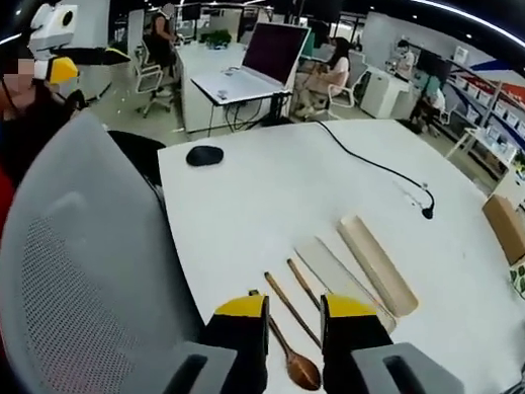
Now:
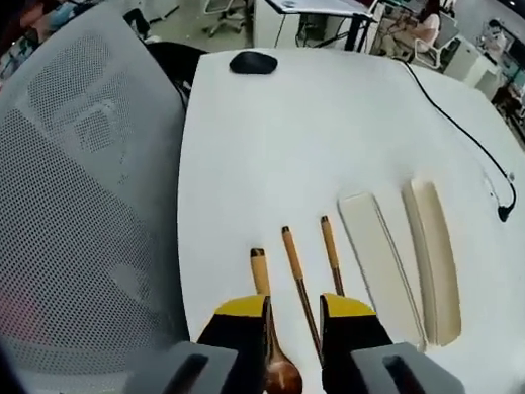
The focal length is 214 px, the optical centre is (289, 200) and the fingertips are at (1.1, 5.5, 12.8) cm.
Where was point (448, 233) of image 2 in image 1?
[379, 245]
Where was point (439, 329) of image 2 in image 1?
[399, 307]
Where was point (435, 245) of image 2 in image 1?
[373, 256]
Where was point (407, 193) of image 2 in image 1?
[340, 229]
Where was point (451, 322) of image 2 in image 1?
[407, 300]
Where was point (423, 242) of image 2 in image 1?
[362, 257]
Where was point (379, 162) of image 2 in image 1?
[316, 213]
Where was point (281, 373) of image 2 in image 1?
[300, 366]
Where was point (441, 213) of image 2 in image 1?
[370, 234]
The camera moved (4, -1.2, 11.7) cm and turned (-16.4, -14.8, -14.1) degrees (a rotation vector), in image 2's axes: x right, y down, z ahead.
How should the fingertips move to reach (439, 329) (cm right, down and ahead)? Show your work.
Same point in image 1: (399, 307)
Lens distortion: too large to triangulate
Estimated depth: about 18.6 cm
Right of the camera: about 19.2 cm
Down from the camera: about 16.6 cm
Offset = (right, down, depth) - fingertips = (19.2, 16.6, 18.6) - (1.1, 5.5, 12.8) = (18.1, 11.1, 5.8) cm
Is that point where the fingertips would close? no
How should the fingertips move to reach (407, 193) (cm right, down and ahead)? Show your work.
Same point in image 1: (340, 229)
Lens distortion: too large to triangulate
Estimated depth: about 27.8 cm
Right of the camera: about 17.0 cm
Down from the camera: about -1.0 cm
Offset = (right, down, depth) - fingertips = (17.0, -1.0, 27.8) - (1.1, 5.5, 12.8) = (15.9, -6.5, 15.0) cm
Is that point where the fingertips would close? no
